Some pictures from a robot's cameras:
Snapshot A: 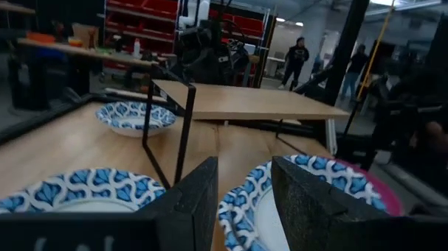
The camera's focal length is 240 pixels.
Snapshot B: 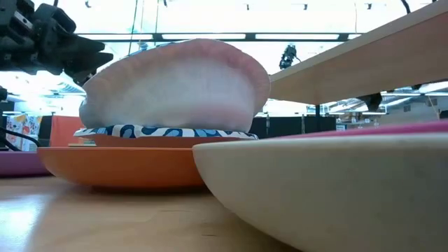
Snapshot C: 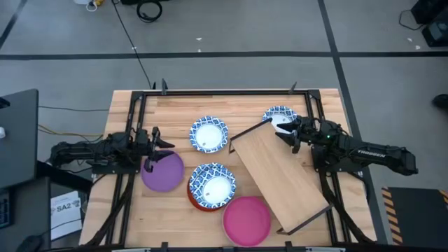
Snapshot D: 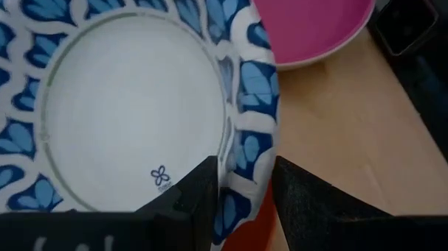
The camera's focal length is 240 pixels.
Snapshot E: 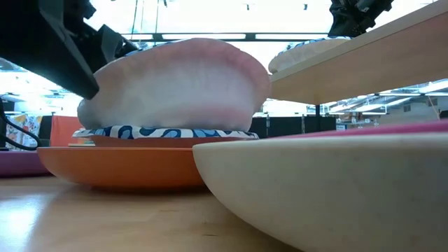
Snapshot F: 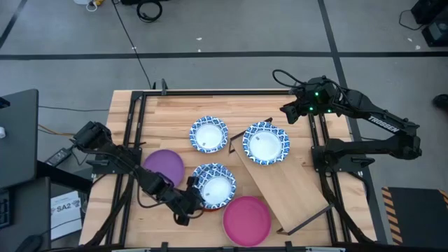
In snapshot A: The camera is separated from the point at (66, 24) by 9.4 ft.
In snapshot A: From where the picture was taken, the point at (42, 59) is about 8.6 ft away.
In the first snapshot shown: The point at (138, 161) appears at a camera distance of 1.5 ft.
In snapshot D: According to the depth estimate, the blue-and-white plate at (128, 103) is 0.5 ft from the camera.
